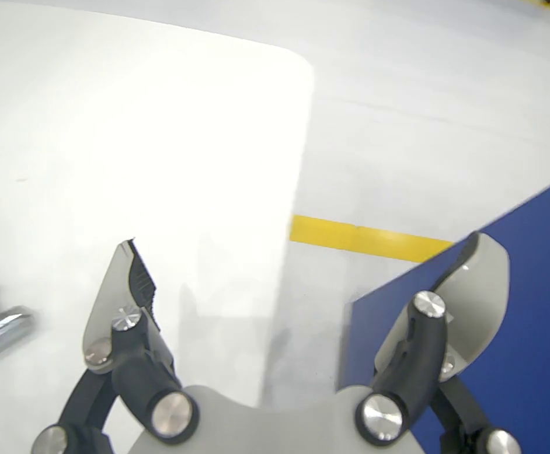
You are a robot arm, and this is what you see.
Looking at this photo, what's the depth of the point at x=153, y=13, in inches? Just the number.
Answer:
54.5
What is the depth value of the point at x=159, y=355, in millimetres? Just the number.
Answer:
85
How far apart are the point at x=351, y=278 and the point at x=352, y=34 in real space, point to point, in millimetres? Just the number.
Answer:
1331
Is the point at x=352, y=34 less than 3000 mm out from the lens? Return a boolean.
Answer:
true
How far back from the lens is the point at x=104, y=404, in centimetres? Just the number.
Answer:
8.3
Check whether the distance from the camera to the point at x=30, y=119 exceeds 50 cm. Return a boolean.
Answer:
false
